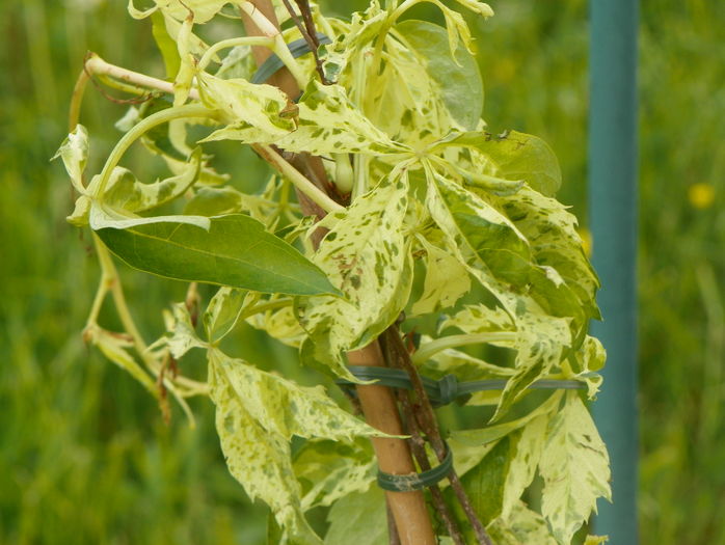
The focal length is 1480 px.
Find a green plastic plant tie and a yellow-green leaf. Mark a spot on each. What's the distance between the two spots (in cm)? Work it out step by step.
Green plastic plant tie: at (447, 384), depth: about 61.0 cm
Yellow-green leaf: at (360, 275), depth: about 52.3 cm
Offset across the image: about 5.8 cm
Depth offset = 61.0 - 52.3 = 8.7 cm
Straight-line distance = sqrt(offset across the image^2 + depth offset^2) = sqrt(5.8^2 + 8.7^2) = 10.5 cm
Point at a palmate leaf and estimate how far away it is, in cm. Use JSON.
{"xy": [508, 282], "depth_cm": 52.3}
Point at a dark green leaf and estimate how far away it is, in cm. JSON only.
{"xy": [218, 255], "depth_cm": 50.1}
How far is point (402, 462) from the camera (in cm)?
58.8
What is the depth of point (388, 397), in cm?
58.4
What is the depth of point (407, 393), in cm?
59.2
